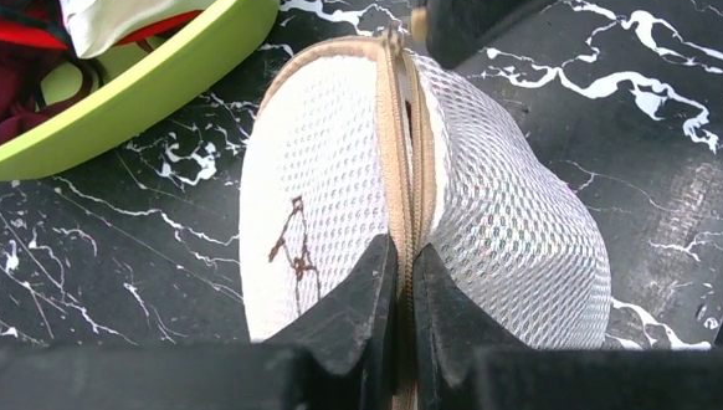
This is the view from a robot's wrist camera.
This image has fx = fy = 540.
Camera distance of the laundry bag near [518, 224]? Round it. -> 16 cm
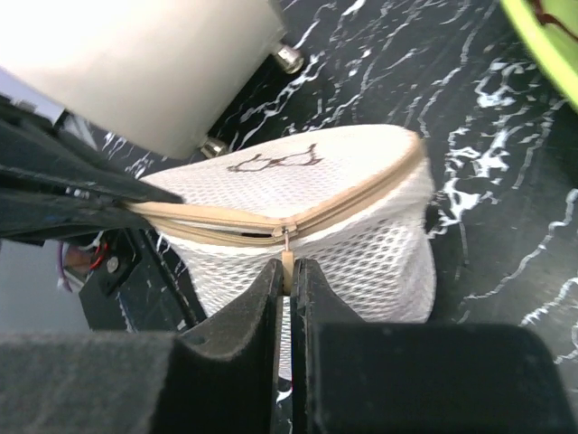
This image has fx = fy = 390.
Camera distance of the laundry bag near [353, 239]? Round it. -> 16 cm
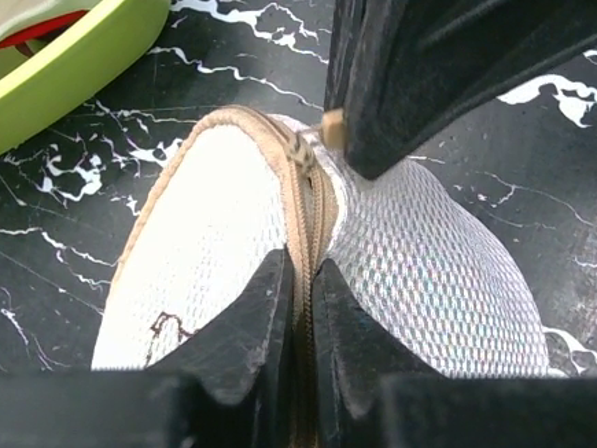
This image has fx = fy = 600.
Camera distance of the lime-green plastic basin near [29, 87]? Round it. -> 30 cm
